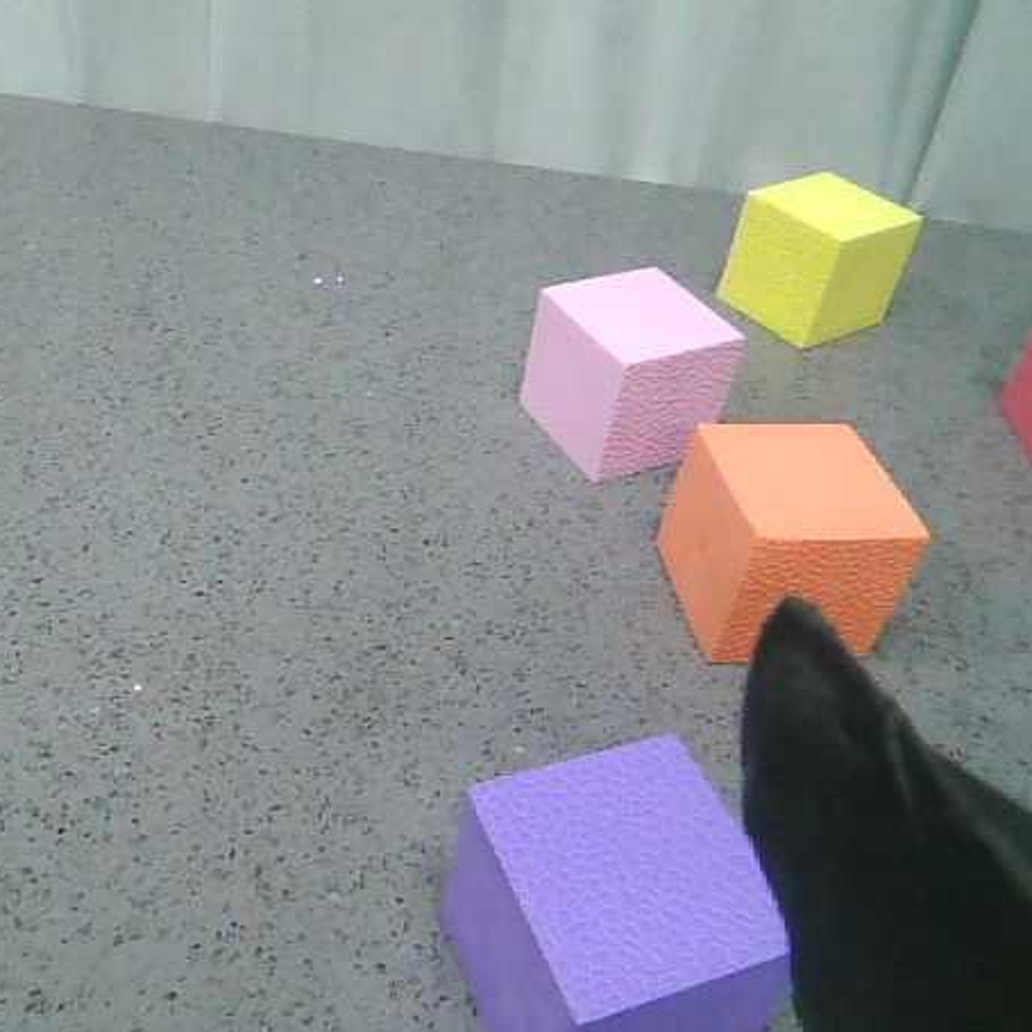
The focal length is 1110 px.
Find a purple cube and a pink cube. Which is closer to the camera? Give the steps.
Purple cube: pixel (615, 928), depth ≈ 24.6 cm
Pink cube: pixel (629, 357), depth ≈ 43.0 cm
Depths: 24.6 < 43.0
Closer to the camera: purple cube
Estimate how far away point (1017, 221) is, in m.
0.693
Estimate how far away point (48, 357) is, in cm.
50.2
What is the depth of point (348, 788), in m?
0.338
